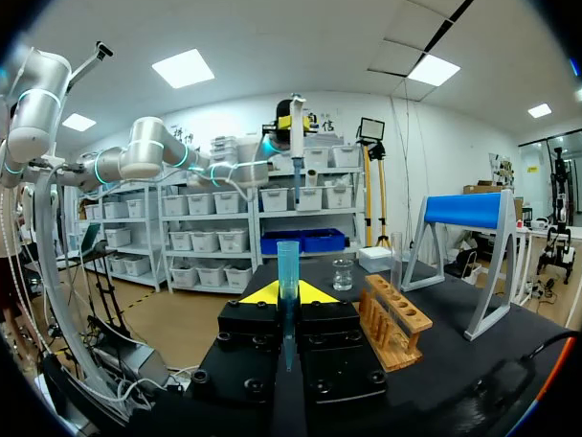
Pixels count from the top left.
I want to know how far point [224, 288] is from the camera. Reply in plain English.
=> The distance between the lens and point [224, 288] is 2.11 m.
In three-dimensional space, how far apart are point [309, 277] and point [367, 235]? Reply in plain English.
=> The real-world distance between point [309, 277] and point [367, 235] is approximately 1.40 m.
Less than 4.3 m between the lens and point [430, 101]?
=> yes
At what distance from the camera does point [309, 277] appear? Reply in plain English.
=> The distance from the camera to point [309, 277] is 0.72 m.
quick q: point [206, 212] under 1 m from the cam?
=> no
